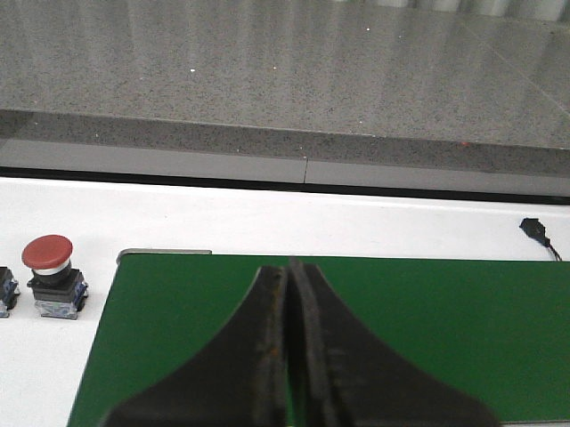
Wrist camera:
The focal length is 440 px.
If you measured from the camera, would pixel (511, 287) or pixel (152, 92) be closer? Pixel (511, 287)
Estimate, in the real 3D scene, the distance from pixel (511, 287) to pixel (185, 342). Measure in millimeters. 281 mm
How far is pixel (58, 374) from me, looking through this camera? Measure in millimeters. 363 mm
